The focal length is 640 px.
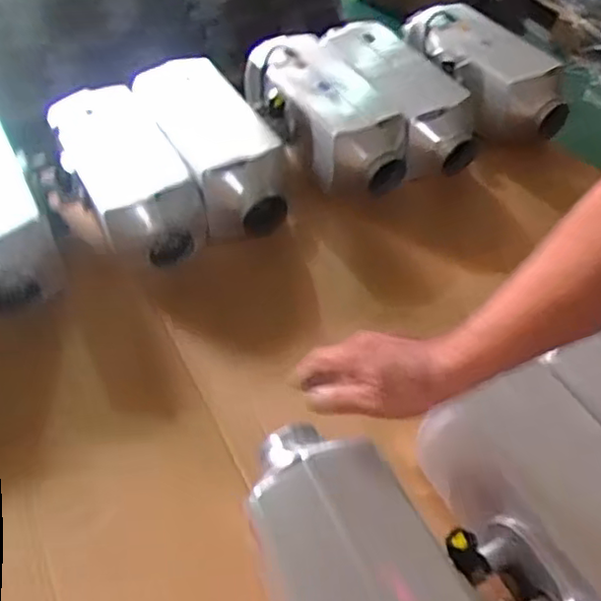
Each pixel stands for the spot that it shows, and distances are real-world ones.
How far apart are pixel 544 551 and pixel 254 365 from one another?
454 millimetres

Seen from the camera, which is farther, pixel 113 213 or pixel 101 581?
pixel 113 213

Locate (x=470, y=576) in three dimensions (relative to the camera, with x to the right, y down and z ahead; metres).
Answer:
(0.151, 0.246, 0.569)

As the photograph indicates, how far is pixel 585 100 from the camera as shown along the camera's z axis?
1.92m

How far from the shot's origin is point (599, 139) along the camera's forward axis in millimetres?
1921

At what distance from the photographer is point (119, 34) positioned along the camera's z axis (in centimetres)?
155.1

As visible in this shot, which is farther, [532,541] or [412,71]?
[412,71]

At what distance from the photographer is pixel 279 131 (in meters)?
1.10

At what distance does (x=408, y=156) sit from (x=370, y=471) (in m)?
0.60

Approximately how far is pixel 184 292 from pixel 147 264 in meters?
0.07

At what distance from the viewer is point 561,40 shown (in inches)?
82.16

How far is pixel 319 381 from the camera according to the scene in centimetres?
58.6

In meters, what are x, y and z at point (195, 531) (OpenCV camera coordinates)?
(-0.112, 0.247, 0.684)

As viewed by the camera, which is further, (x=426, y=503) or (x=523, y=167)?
(x=523, y=167)

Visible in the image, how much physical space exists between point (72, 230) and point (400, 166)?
523mm

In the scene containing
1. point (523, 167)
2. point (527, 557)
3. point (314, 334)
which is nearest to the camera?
point (527, 557)

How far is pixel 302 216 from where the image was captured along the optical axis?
1016 millimetres

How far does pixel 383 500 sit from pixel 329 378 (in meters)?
0.12

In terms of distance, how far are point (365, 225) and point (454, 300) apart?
0.667ft

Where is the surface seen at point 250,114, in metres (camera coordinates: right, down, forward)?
(-0.082, -0.307, 1.055)

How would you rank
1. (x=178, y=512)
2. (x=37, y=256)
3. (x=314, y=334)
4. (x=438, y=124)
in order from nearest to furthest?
(x=178, y=512) → (x=37, y=256) → (x=314, y=334) → (x=438, y=124)

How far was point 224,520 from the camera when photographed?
2.290ft

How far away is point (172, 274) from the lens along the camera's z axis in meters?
0.92
